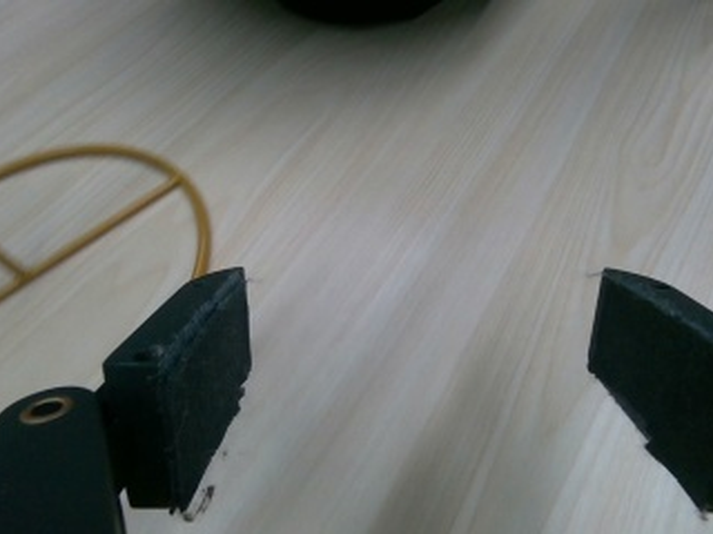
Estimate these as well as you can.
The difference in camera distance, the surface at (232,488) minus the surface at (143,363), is 9.7 cm.
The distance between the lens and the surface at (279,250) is 21.4 cm.
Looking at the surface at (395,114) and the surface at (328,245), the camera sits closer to the surface at (328,245).
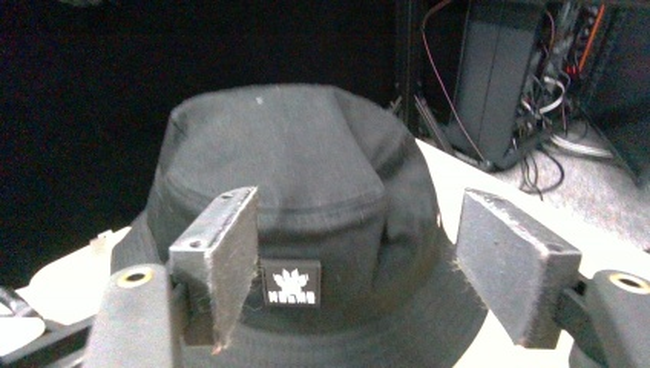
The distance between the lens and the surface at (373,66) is 138.9 cm.
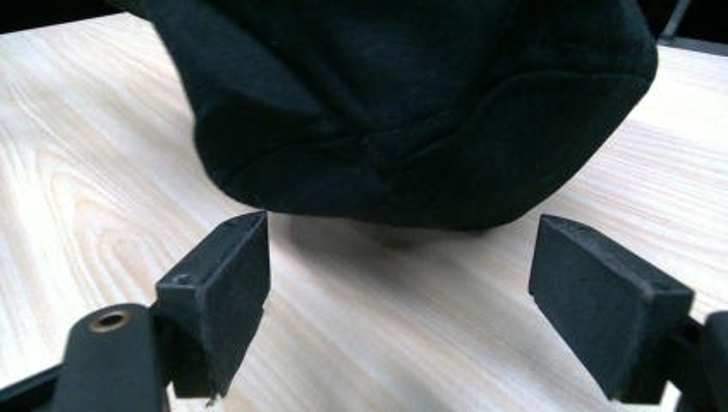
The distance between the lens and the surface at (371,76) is 10.8 cm.
